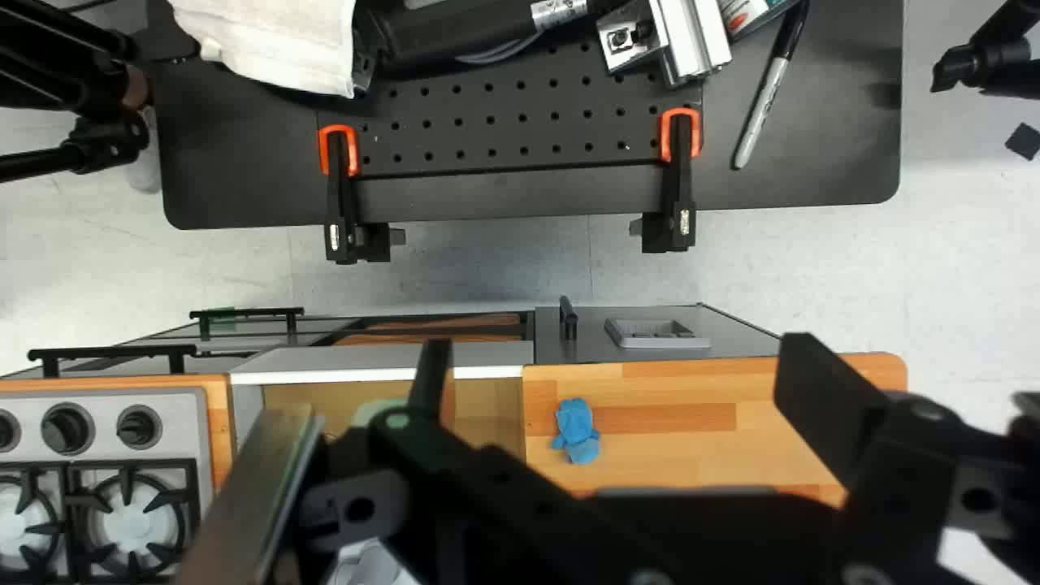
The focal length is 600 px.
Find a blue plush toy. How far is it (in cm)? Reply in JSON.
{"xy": [579, 437], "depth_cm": 58.2}
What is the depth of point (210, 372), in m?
0.697
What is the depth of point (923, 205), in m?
1.160
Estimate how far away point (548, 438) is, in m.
0.640
